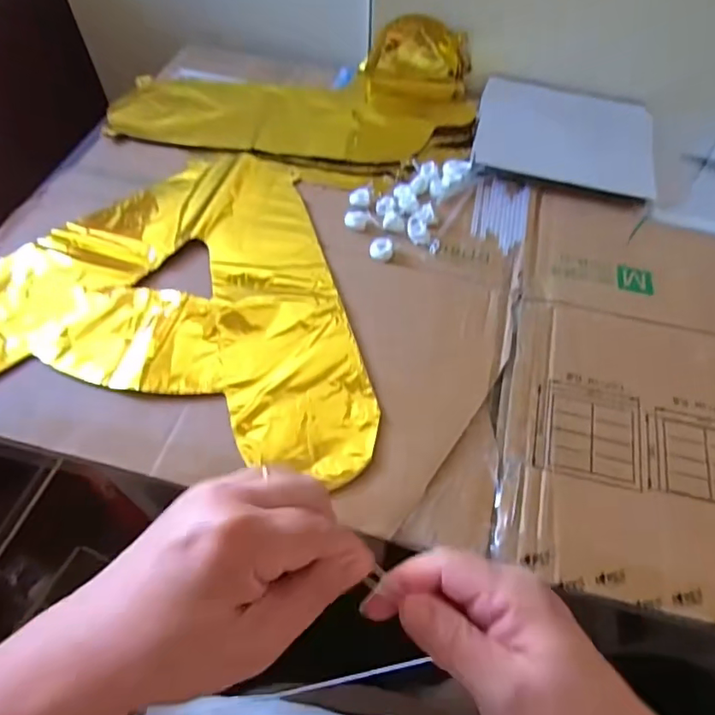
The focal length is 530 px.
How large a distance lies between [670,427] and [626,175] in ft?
1.131

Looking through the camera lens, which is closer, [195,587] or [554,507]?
[195,587]

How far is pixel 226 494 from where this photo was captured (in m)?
0.214

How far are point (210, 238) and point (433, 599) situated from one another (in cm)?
39.3

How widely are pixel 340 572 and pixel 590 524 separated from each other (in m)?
0.230

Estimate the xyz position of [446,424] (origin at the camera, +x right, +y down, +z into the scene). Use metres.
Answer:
(0.070, 0.052, 0.410)

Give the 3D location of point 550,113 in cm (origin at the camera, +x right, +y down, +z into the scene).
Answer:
(25.0, -31.5, 67.9)

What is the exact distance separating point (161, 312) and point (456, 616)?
1.131 feet

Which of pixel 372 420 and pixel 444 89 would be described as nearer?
pixel 372 420

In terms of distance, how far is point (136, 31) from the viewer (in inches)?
36.09

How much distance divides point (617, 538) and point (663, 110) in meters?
0.568

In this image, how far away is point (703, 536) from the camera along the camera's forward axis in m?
0.369

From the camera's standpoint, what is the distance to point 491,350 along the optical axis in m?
0.450

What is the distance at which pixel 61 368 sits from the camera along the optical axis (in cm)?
43.0

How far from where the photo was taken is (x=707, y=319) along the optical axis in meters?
0.480

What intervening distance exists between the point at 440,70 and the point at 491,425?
50.0cm

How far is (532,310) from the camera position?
47.8 centimetres

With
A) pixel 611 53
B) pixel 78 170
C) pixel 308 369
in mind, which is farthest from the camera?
pixel 611 53

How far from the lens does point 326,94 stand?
2.235ft

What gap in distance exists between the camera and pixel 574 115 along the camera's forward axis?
2.190 feet

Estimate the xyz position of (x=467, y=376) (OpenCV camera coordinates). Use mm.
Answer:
(91, 16, 431)

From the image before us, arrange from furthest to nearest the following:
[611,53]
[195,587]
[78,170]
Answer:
1. [611,53]
2. [78,170]
3. [195,587]

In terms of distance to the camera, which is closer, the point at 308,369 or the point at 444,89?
the point at 308,369
